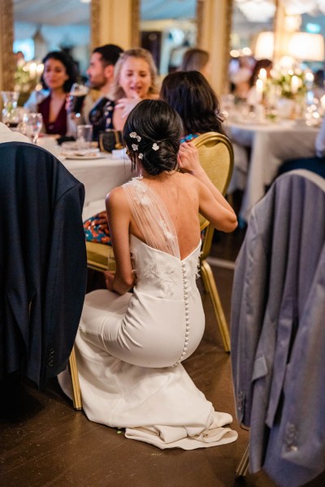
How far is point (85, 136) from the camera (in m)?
3.154
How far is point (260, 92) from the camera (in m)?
6.086
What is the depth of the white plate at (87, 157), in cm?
290.8
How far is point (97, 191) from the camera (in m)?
2.842
